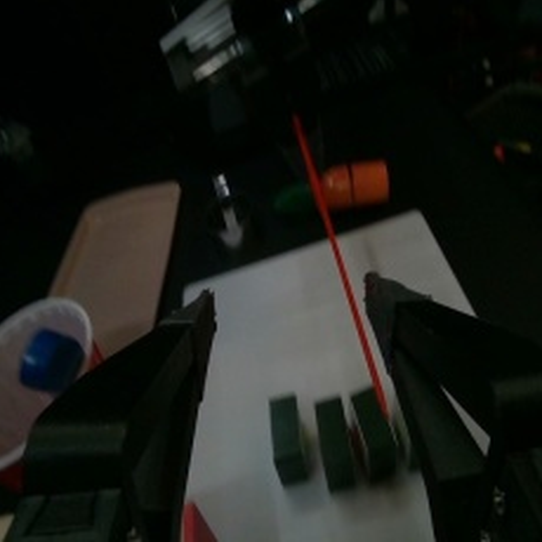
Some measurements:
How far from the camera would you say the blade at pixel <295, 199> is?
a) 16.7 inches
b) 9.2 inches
a
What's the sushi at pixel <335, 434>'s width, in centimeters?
1.8 centimeters
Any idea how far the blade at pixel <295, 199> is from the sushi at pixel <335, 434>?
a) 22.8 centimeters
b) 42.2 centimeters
a
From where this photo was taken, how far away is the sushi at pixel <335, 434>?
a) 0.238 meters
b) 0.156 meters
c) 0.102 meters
a
